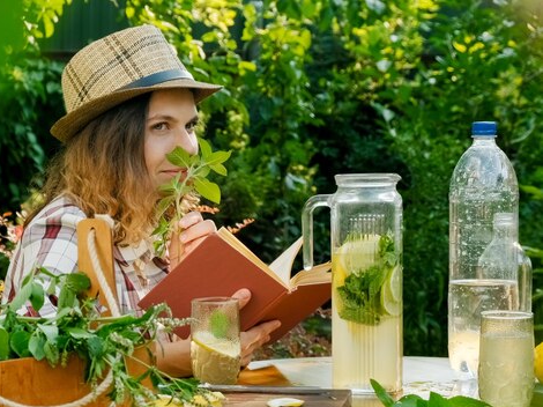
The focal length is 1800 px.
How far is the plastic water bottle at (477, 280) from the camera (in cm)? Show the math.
Opposite edges: (475, 121), (474, 379)
Physical span ≈ 32.4 cm
Apparent span = √((475 - 474)² + (379 - 121)²) = 258 px
Distance = focal length · physical span / apparent span = 1800 · 32.4 / 258 = 226.0 cm
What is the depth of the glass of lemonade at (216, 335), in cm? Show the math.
Opposite edges: (216, 297), (216, 384)
Physical span ≈ 10.3 cm
Apparent span = 384 - 297 = 87 px
Distance = focal length · physical span / apparent span = 1800 · 10.3 / 87 = 213.1 cm
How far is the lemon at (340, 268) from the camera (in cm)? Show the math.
Opposite edges: (338, 253), (338, 287)
Physical span ≈ 4.0 cm
Apparent span = 287 - 253 = 34 px
Distance = focal length · physical span / apparent span = 1800 · 4.0 / 34 = 211.8 cm
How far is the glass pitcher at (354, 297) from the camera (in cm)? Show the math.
Opposite edges: (354, 173), (352, 391)
Physical span ≈ 25.7 cm
Apparent span = √((354 - 352)² + (391 - 173)²) = 218 px
Distance = focal length · physical span / apparent span = 1800 · 25.7 / 218 = 212.2 cm
